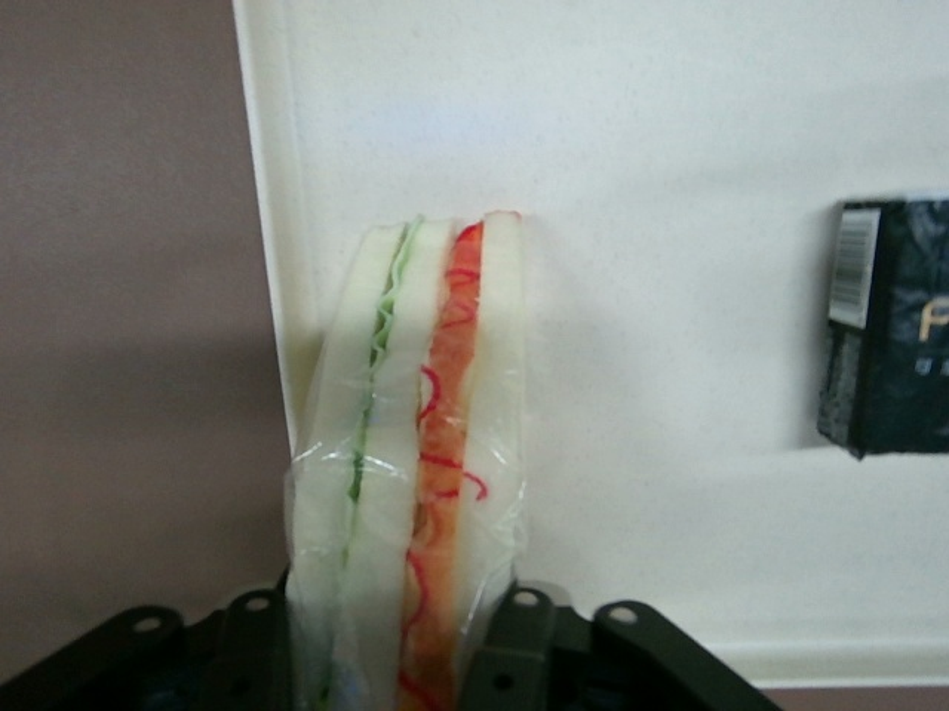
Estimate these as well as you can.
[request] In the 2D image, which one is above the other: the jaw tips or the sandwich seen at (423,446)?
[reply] the sandwich seen at (423,446)
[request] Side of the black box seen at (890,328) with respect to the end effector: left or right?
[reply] right
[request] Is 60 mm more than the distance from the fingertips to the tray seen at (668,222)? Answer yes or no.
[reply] no
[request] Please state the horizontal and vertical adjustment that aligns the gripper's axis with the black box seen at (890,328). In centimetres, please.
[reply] 12.7 cm to the right; 6.2 cm up
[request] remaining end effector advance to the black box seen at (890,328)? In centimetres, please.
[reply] approx. 0.5 cm
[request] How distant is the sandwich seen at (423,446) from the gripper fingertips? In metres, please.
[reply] approx. 0.059 m
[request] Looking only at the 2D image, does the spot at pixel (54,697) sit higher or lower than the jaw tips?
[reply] lower
